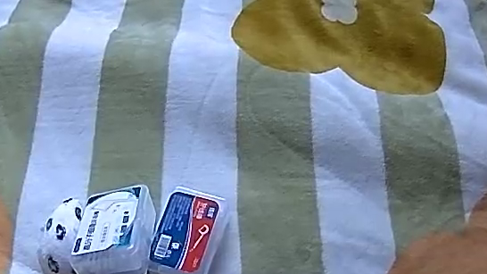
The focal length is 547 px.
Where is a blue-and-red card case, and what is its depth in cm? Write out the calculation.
Position in the image: (189, 234)
Edge pixels: (157, 225), (218, 245)
Apparent span = √((218 − 157)² + (245 − 225)²) = 64 px
Actual span ≈ 5.4 cm
Depth = focal length × actual span ÷ apparent span = 547 × 5.4 ÷ 64 = 46.2 cm
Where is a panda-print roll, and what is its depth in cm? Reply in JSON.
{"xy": [57, 246], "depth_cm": 43.7}
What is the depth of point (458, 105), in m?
0.52
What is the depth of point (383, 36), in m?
0.57
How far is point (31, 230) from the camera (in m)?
0.48
